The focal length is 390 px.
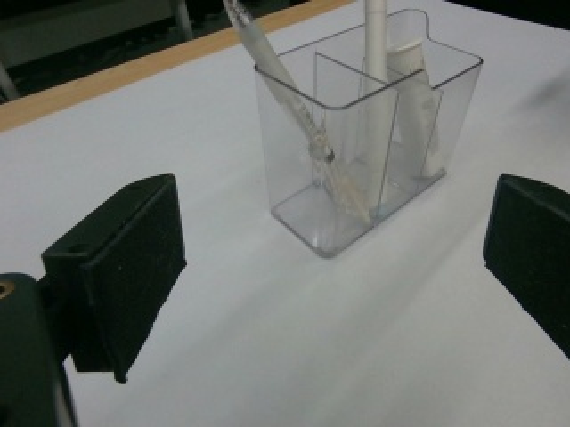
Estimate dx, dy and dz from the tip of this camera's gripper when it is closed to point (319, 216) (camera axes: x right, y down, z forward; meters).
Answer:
(0.003, -0.001, 0.102)

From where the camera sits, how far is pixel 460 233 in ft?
0.795

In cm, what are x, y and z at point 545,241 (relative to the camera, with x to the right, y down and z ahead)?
(5.7, 0.6, 8.0)

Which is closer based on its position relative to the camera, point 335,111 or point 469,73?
point 335,111

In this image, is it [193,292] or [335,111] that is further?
[193,292]

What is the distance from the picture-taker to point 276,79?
0.182 m

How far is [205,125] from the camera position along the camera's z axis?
346mm

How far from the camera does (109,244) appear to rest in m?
0.072

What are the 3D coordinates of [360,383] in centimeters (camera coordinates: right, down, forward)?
(3.6, 8.1, 18.1)

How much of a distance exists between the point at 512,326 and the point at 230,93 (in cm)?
31.4

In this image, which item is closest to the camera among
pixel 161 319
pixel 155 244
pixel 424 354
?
pixel 155 244

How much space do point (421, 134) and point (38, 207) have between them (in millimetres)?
263

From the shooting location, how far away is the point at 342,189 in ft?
0.658

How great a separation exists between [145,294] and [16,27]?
177.7 cm

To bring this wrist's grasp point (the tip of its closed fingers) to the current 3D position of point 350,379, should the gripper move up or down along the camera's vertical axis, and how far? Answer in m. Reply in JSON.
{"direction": "down", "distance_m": 0.077}

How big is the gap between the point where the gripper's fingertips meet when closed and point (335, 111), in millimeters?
69

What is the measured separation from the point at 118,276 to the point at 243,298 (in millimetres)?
149

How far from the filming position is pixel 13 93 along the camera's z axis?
1.477 m

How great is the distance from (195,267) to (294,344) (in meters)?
0.078

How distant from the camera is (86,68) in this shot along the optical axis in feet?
6.672

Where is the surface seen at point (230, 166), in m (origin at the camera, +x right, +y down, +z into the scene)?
(-0.042, -0.037, 0.304)

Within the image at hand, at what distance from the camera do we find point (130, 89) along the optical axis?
40.0 centimetres

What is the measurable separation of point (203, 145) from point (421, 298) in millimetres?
210

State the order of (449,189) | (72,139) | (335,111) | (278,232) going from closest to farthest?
(335,111)
(278,232)
(449,189)
(72,139)

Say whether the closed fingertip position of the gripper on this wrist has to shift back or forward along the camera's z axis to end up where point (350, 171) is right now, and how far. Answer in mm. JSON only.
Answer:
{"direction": "forward", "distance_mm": 84}

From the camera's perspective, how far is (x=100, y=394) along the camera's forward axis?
186 mm
